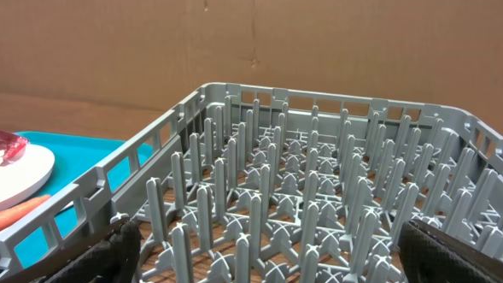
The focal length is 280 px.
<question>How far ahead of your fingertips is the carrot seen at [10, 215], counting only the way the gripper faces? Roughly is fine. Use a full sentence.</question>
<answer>Measured along the approach axis, the fingertips are short of the carrot seen at [10, 215] by 17 centimeters.</answer>
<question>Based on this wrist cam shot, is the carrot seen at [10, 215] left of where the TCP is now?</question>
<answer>yes</answer>
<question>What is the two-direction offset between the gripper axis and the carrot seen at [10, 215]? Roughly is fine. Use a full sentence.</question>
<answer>To line the gripper up with the carrot seen at [10, 215] in its own frame, it should move 30 centimeters left and 15 centimeters down.</answer>
